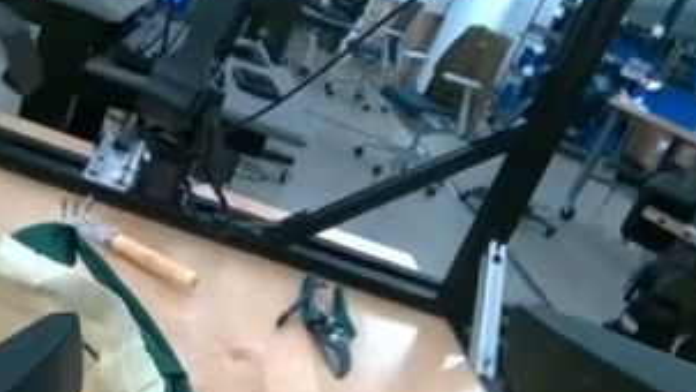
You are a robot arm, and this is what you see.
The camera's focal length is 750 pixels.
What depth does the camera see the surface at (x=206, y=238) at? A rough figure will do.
approx. 80 centimetres

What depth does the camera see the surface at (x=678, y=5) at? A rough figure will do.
approx. 536 centimetres

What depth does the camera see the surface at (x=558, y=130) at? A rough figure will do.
approx. 83 centimetres

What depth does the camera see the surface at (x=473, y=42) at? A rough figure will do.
approx. 476 centimetres

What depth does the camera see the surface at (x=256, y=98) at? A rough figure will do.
approx. 122 centimetres

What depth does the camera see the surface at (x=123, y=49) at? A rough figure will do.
approx. 108 centimetres

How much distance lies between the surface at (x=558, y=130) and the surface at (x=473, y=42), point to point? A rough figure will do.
approx. 406 centimetres

